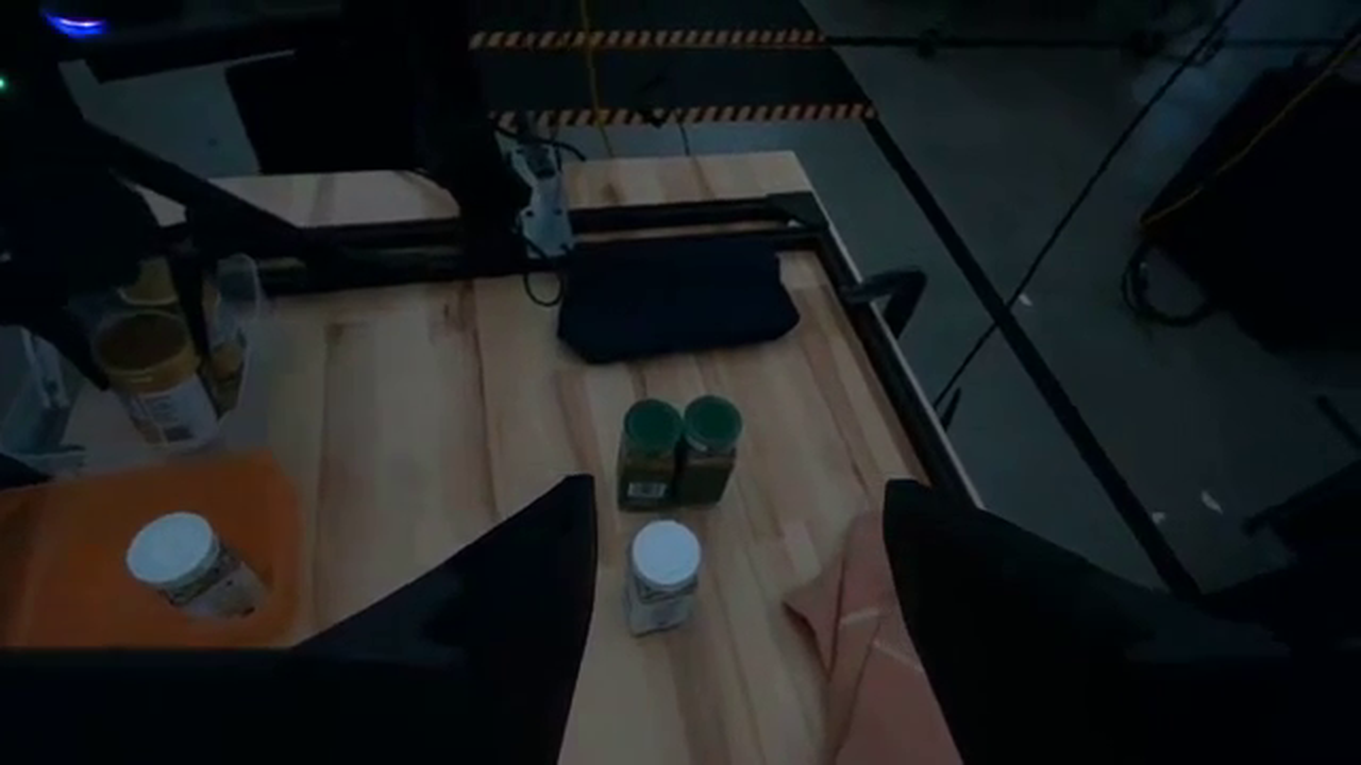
Is the width of the dark-lidded jar at x=649, y=438 over 0.7 inches? Write 1 for yes and 0 for no. 1
At a 4 inches opening, is the white-lidded spice jar at x=664, y=551 too wide for the gripper fingers? Write 1 for yes and 0 for no. 0
Tell me the move, in the camera's own directions (left/right, up/down, forward/back), that brings the white-lidded spice jar at x=664, y=551 to where the dark-lidded jar at x=649, y=438 is. (Unit: inches) Positive means left and up and forward. (0.5, 2.8, 2.1)
